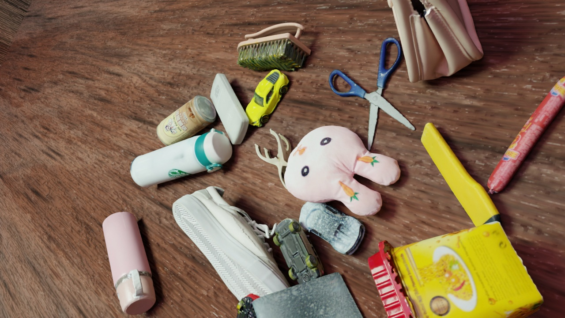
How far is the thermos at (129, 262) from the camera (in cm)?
75.0
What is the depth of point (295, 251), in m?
0.525
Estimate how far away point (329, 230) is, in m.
0.524
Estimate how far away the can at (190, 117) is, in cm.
79.3
